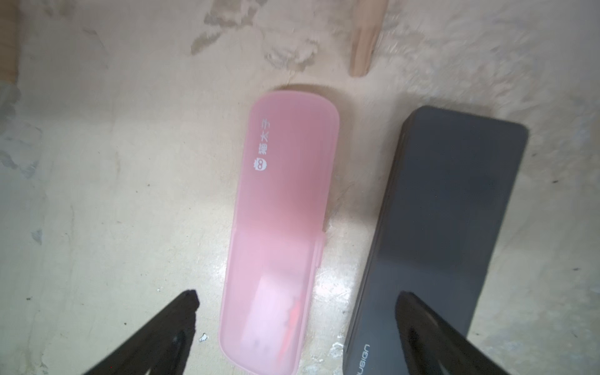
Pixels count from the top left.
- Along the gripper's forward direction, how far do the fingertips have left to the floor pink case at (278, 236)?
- 8cm
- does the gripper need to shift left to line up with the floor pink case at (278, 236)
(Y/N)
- Y
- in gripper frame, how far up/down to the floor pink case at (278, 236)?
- down 3cm
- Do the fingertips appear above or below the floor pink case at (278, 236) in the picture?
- below
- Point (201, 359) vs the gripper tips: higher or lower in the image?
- lower
